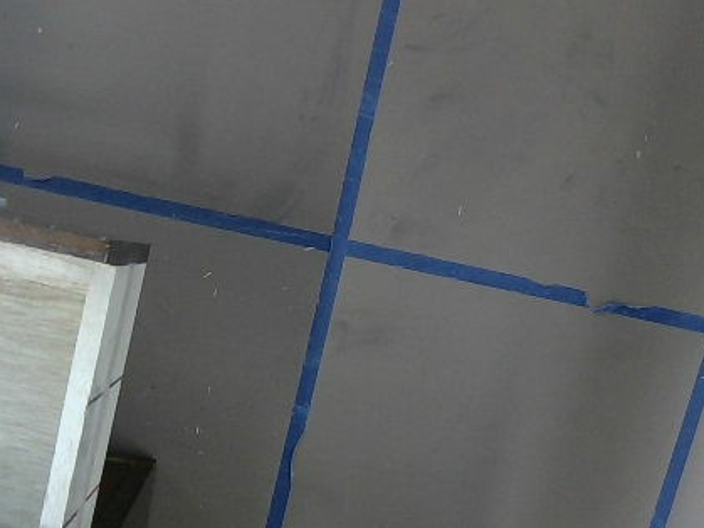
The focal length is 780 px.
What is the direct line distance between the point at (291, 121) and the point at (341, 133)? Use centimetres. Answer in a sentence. A straight line from the point at (291, 121) to the point at (341, 133) would be 3.0 centimetres long.
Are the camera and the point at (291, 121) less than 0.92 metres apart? Yes.
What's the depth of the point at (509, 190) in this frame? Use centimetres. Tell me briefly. The depth of the point at (509, 190) is 47.2 centimetres.
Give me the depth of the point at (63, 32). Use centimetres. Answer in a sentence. Relative to the camera, the point at (63, 32) sits at a depth of 45.0 centimetres.
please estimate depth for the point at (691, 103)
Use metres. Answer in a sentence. Measured from the camera, the point at (691, 103) is 0.471 metres away.
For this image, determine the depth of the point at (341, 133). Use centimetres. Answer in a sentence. The distance from the camera to the point at (341, 133) is 46.3 centimetres.
